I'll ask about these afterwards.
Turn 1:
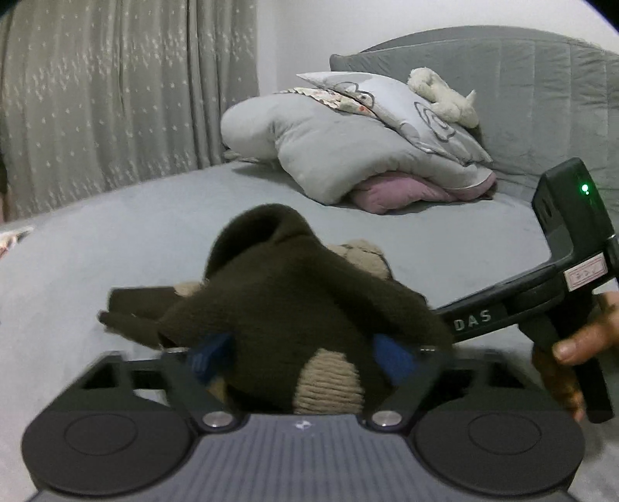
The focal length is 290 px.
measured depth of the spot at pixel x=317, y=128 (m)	0.64
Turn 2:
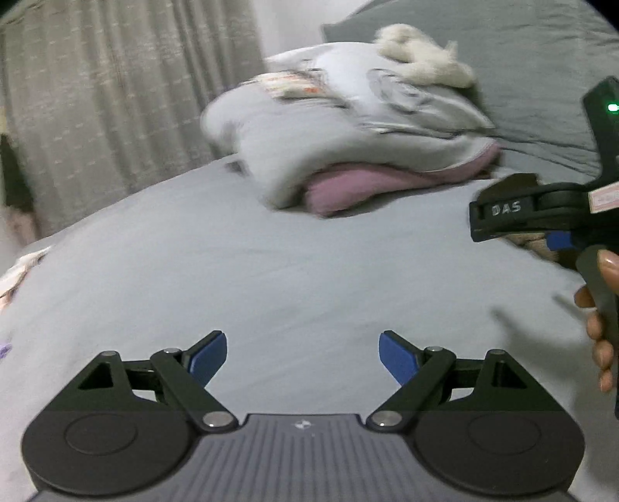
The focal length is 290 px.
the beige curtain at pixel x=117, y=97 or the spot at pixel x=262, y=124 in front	spot at pixel x=262, y=124
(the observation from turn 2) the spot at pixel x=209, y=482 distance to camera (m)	0.04
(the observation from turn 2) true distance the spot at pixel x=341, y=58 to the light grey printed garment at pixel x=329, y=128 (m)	0.27
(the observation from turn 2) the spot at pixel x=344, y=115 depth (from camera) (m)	0.53
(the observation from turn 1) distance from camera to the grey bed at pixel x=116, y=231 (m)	0.61
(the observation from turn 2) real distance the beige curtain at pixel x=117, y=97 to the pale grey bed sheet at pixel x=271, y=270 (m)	2.30
